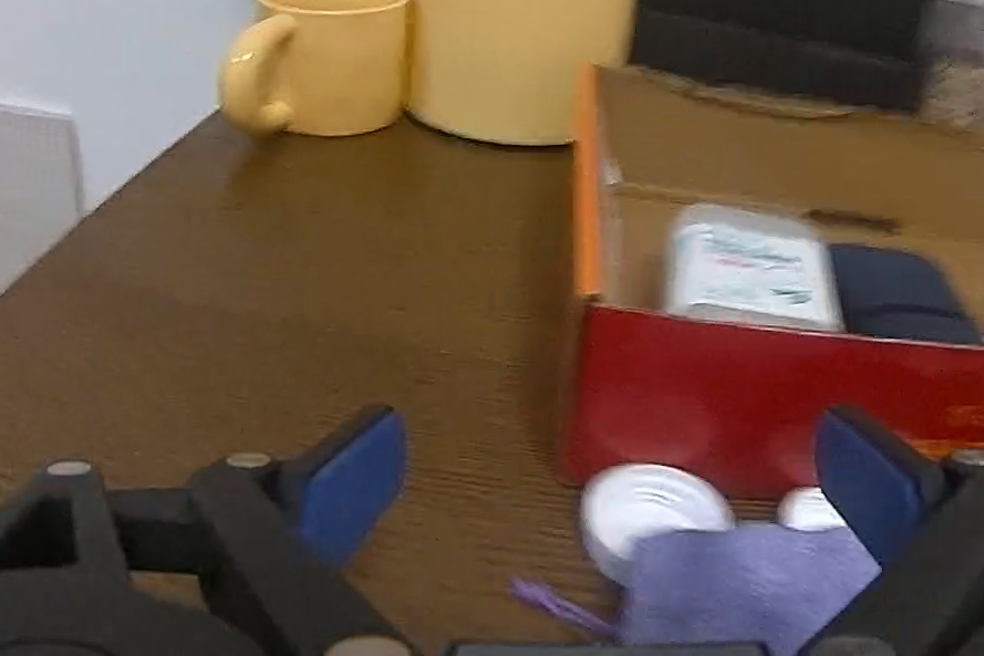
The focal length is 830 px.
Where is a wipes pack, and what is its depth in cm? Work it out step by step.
Pixel: (752, 267)
Endpoints: (666, 257), (834, 275)
Span in the image = √((834 − 666)² + (275 − 257)²) = 169 px
True span ≈ 6.6 cm
Distance from the camera = focal length × true span ÷ span in the image = 830 × 6.6 ÷ 169 = 32.4 cm
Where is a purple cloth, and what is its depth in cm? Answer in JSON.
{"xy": [746, 587], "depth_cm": 19.6}
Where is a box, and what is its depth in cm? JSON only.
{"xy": [794, 404], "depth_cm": 23.4}
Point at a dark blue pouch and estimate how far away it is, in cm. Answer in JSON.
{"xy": [896, 288], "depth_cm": 34.2}
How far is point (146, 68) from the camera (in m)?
0.755
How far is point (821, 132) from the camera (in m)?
0.440
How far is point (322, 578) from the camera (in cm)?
7.1
